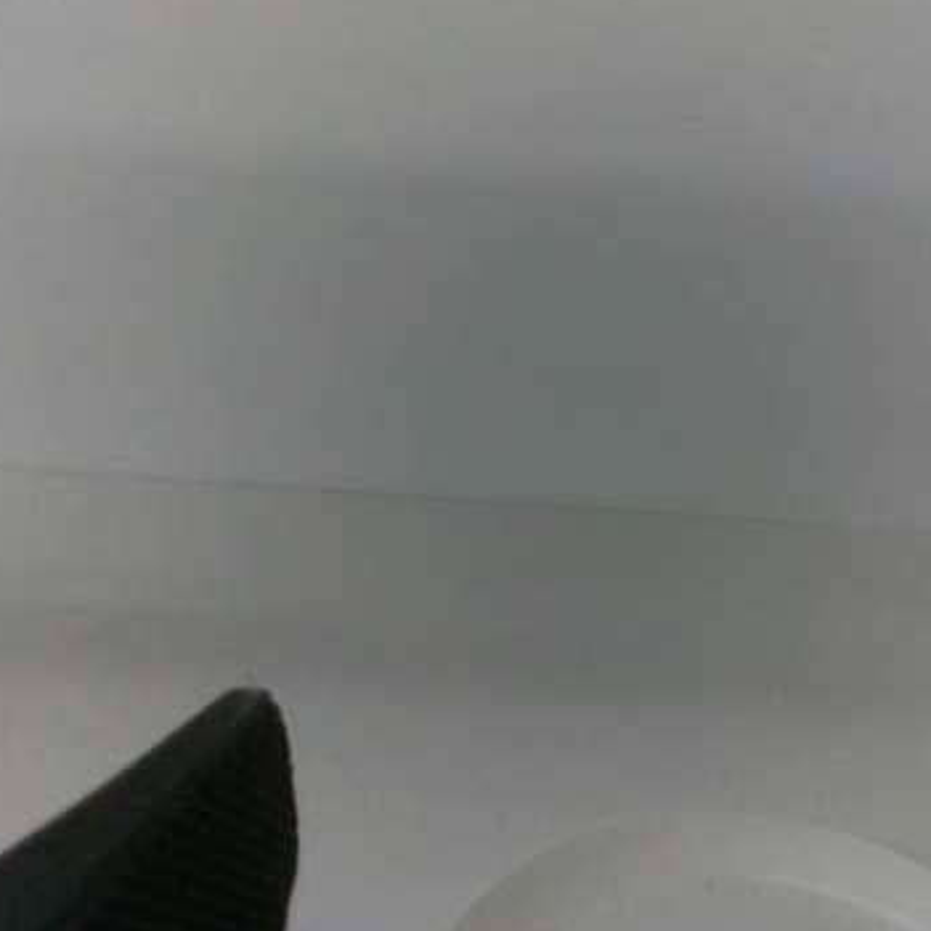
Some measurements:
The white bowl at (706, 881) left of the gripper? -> No.
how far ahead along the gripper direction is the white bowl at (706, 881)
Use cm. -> 21.6
